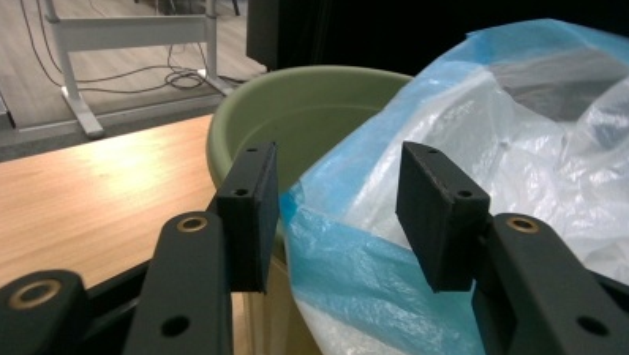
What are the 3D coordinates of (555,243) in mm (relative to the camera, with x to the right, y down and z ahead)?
(48, 13, 67)

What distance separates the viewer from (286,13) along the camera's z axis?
1692 mm

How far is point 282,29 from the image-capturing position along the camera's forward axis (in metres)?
1.75

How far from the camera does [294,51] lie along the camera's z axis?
6.014 feet

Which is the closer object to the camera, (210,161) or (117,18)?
(210,161)

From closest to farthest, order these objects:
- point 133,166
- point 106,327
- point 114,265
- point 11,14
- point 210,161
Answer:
1. point 106,327
2. point 210,161
3. point 114,265
4. point 133,166
5. point 11,14

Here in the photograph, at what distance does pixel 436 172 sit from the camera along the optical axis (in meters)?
0.09

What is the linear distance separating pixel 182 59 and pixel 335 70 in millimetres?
2325

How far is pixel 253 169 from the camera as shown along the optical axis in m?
0.09

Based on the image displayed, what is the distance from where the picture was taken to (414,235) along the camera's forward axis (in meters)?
0.10

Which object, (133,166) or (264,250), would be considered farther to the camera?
(133,166)

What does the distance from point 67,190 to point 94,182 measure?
27 millimetres

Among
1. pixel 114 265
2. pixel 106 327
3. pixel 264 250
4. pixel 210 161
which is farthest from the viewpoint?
pixel 114 265

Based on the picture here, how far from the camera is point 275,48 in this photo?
184.4 centimetres

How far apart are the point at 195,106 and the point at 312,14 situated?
0.78 m

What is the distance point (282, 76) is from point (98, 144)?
0.35 m

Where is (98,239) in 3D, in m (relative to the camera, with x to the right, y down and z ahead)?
(-0.215, 0.062, 0.343)

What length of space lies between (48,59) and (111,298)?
2552 mm

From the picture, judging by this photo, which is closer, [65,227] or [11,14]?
[65,227]

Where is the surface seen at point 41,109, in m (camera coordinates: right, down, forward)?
(-1.256, -0.313, 1.586)

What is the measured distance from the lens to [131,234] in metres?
0.35

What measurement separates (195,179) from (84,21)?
1.55 meters

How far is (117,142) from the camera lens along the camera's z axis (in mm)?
474
